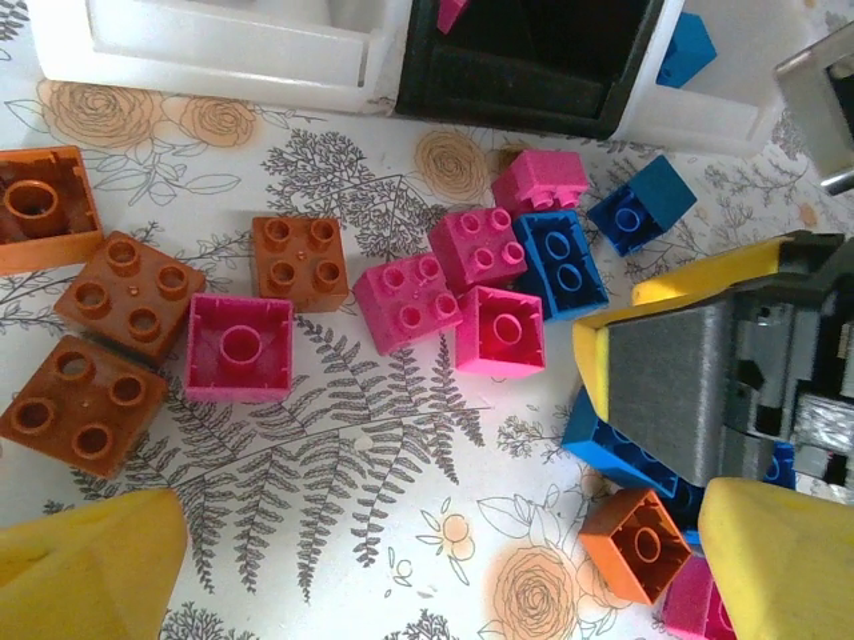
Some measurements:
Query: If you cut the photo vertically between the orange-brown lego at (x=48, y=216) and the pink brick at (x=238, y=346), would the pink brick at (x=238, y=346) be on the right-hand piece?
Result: Yes.
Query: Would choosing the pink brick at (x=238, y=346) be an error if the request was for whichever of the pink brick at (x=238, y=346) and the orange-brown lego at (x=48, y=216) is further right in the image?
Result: No.
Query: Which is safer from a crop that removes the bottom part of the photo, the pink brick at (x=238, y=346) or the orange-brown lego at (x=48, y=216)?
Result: The orange-brown lego.
